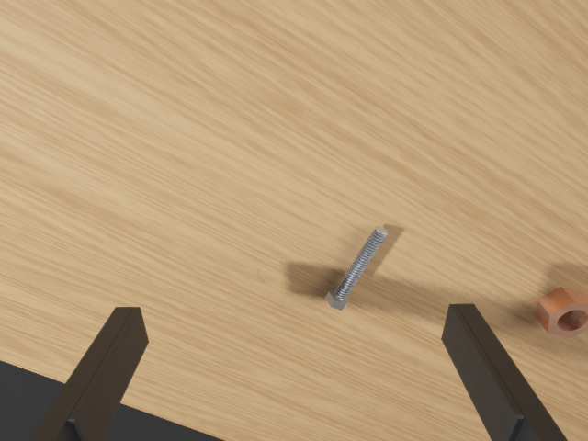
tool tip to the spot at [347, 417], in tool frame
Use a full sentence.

Measured from the fingertips in the gripper frame, the spot at [347, 417] lies 3.1 cm to the right, 11.4 cm down and 4.5 cm forward.

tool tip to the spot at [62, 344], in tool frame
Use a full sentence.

Measured from the fingertips in the gripper frame, the spot at [62, 344] lies 12.2 cm to the left, 5.9 cm down and 4.9 cm forward.

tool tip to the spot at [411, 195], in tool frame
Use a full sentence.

Measured from the fingertips in the gripper frame, the spot at [411, 195] lies 4.6 cm to the right, 3.0 cm up and 3.9 cm forward.

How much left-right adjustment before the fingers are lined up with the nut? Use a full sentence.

The arm's lateral step to align the jaws with the nut is 11.5 cm to the right.

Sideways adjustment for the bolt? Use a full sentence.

The horizontal offset in the image from the tool tip to the bolt is 2.6 cm to the right.

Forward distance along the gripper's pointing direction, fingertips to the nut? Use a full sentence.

Counting only the direction the gripper points, the nut is ahead of the jaw tips by 2.9 cm.

